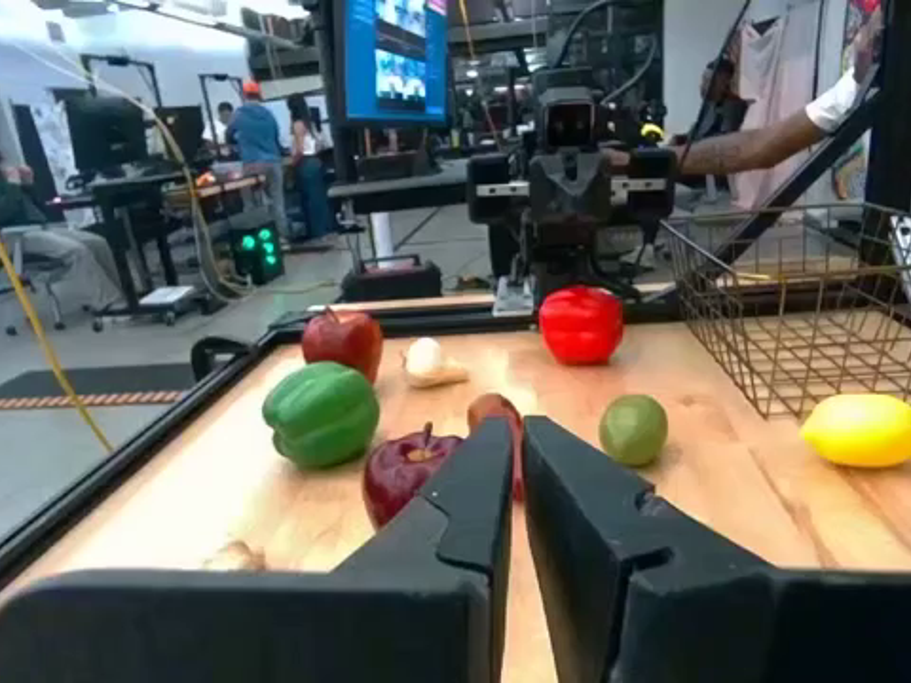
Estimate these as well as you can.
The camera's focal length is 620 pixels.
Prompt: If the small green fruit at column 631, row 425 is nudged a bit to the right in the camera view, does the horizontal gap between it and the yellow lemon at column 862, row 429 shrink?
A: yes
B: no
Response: A

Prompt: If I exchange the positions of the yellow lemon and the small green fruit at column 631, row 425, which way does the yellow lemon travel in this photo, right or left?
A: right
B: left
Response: B

